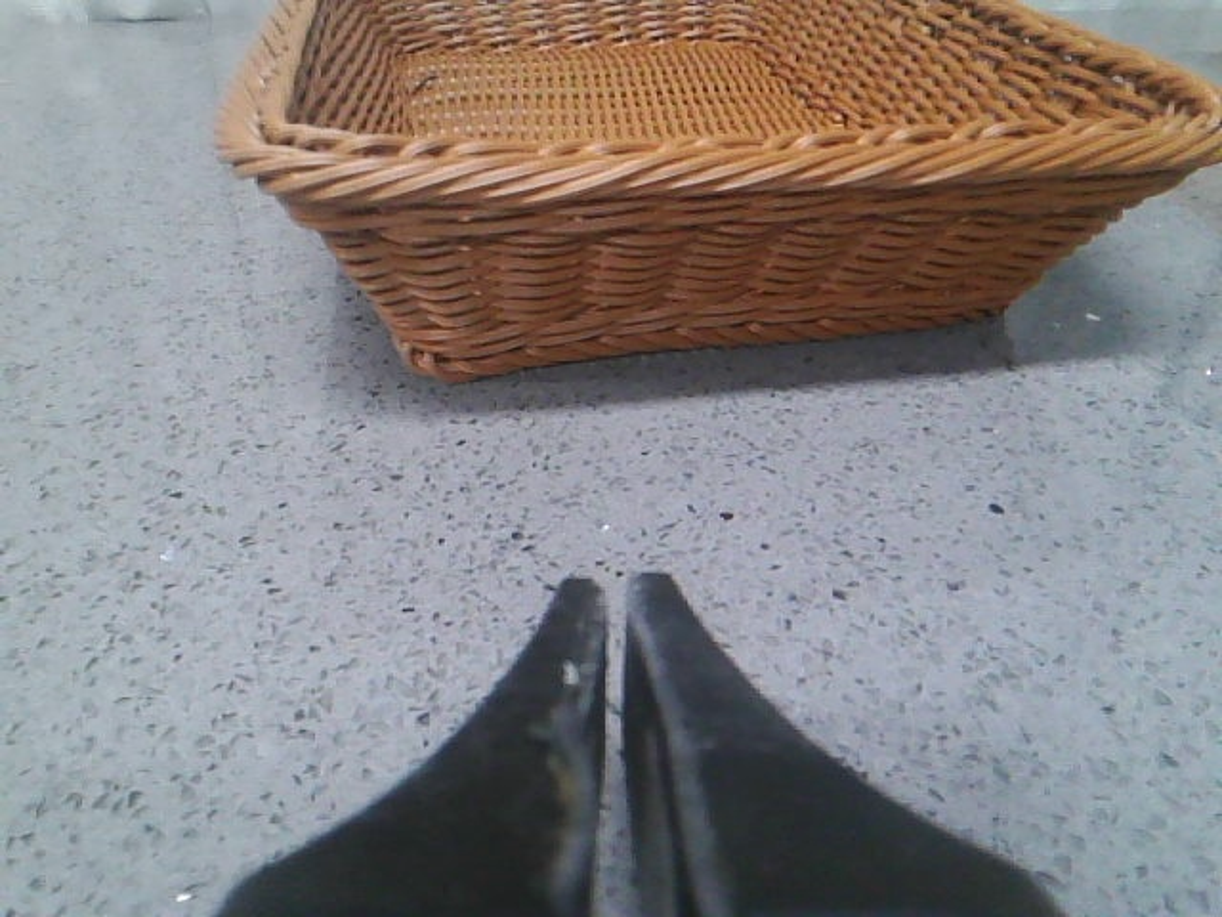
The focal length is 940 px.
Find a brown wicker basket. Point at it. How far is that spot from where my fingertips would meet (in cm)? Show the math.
Where the fingertips would meet: at (608, 688), depth ≈ 11.6 cm
Brown wicker basket: at (545, 180), depth ≈ 18.2 cm
Forward = object depth - fingertip depth = 18.2 - 11.6 = 6.6 cm
Right of the fingertips ≈ -1.3 cm
Down from the fingertips ≈ -7.9 cm
Distance = √(forward² + right² + down²) = √(6.6² + (-1.3)² + (-7.9)²) = 10.4 cm
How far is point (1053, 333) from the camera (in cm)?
27.1
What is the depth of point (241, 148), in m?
0.183
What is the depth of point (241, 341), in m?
0.257
